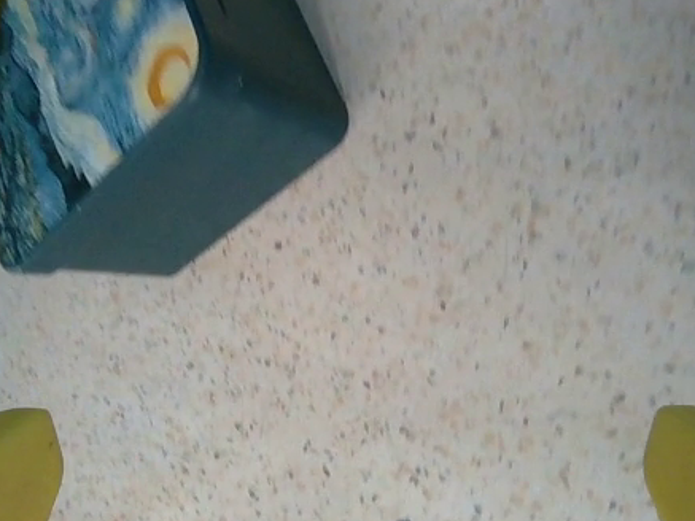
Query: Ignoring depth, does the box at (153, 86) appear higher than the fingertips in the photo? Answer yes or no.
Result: Yes.
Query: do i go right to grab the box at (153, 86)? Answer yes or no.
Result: No.
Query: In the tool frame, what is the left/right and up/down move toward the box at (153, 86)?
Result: It's 6 centimetres left and 2 centimetres up in the gripper's frame.
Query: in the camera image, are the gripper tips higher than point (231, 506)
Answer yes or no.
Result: Yes.
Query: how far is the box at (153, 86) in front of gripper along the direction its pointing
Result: 12 centimetres ahead.
